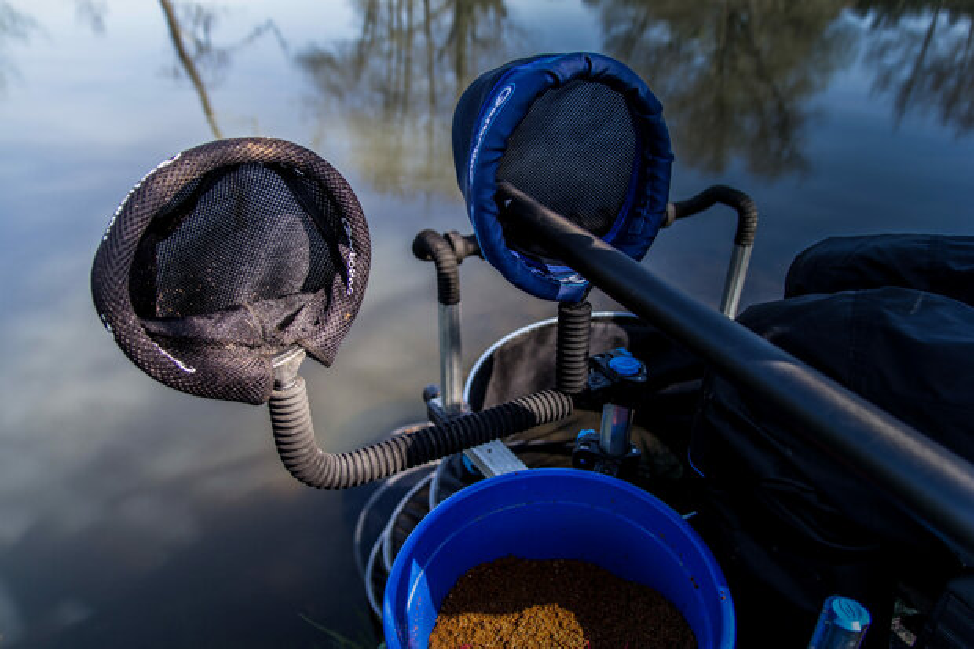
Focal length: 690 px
Planning a pinch grasp on the black mesh net at <233, 264>: how wide is it? Roughly is fine. Write numbers in words.
Answer: Sixteen centimetres.
Compared to 24 centimetres, is the blue padded rim at <490, 143> wider?
Answer: No.
Report the depth value at the blue padded rim at <490, 143>. Roughly is fine. Write numbers in words.
Answer: Forty-five centimetres.
